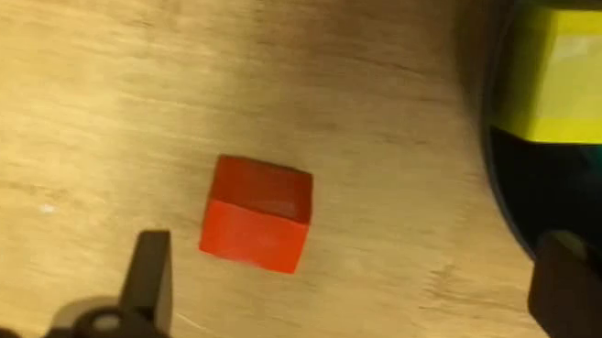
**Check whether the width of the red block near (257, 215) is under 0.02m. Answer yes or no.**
No

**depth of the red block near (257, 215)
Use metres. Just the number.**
0.258

